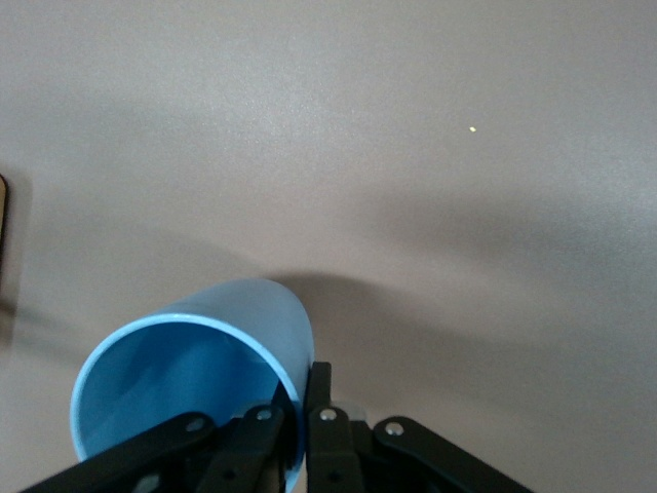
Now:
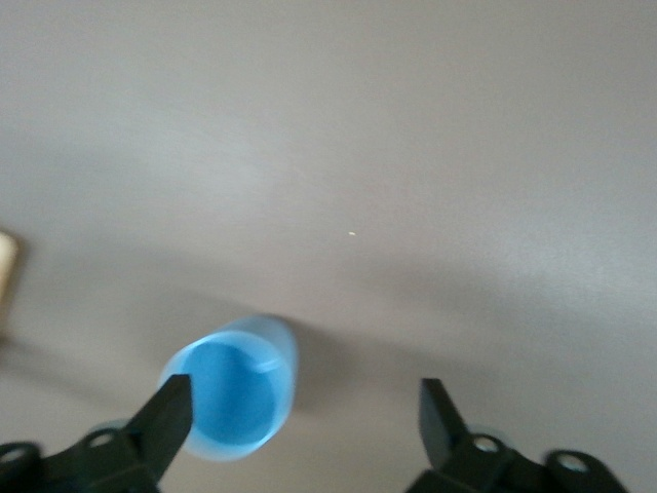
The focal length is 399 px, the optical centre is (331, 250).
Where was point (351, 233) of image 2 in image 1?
[476, 131]
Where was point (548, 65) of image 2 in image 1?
out of view
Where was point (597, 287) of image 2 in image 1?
out of view
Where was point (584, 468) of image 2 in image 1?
on the gripper
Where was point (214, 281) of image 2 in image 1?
[269, 218]
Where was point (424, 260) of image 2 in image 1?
[599, 168]
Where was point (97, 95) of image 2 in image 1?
out of view
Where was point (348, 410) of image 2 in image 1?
[470, 395]
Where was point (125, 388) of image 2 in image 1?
hidden
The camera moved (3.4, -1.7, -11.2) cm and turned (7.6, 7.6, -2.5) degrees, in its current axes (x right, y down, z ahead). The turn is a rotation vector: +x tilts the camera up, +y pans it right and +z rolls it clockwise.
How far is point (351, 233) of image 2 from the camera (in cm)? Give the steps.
In image 1: (476, 131)
Lens distortion: small
With the camera's turn undone = (476, 131) rotated by (-7.6, -7.6, 2.5) degrees = (419, 195)
Disparity in x = 419 - 351 = 68 px
Pixels from centre = 419 - 331 = 88 px
Depth = (focal length · move right - pixels from centre · move ahead) / disparity = (399 · 3.4 - 88 · (-11.2)) / 68 = (1356.6 - (-985.6)) / 68 = 2342.2 / 68 = 34.4 cm
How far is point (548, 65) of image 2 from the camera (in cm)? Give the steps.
In image 1: out of view, so can't triangulate
Estimated depth ≈ 32.4 cm
